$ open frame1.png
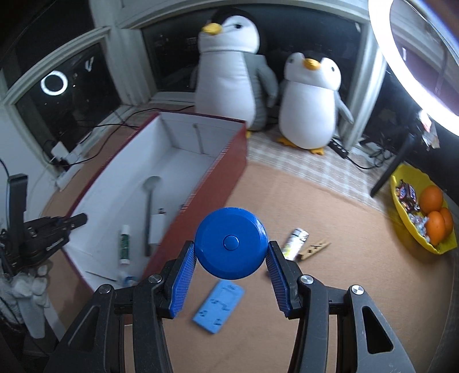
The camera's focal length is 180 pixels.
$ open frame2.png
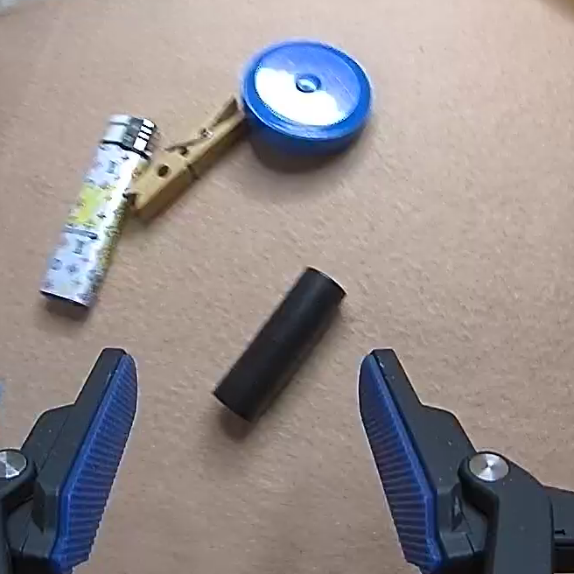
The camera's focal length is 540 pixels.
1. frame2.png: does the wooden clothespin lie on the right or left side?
left
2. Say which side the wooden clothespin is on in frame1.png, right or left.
right
